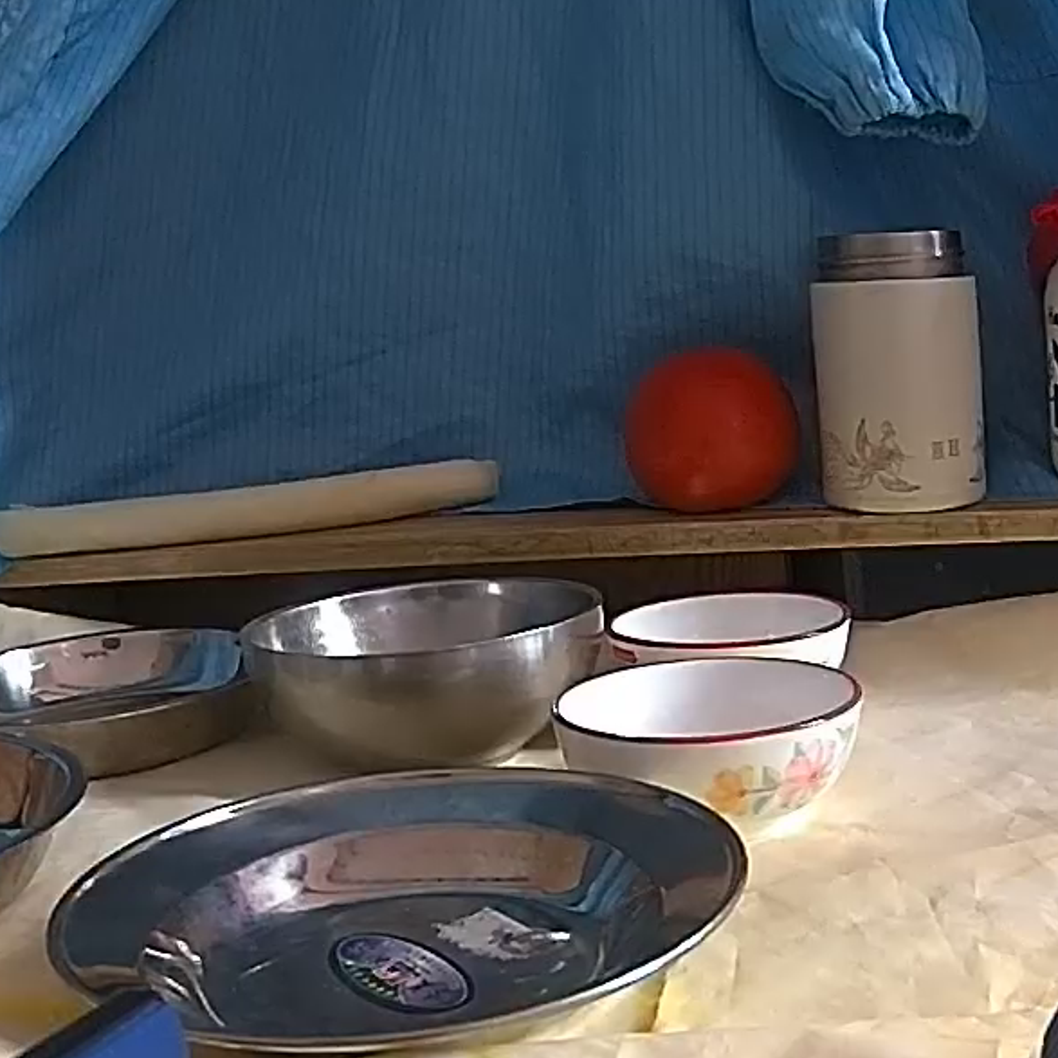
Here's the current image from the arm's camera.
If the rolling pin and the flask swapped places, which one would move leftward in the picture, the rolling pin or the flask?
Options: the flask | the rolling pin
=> the flask
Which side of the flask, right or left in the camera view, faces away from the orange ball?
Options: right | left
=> right
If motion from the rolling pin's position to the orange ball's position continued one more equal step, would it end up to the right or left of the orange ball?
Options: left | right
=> right
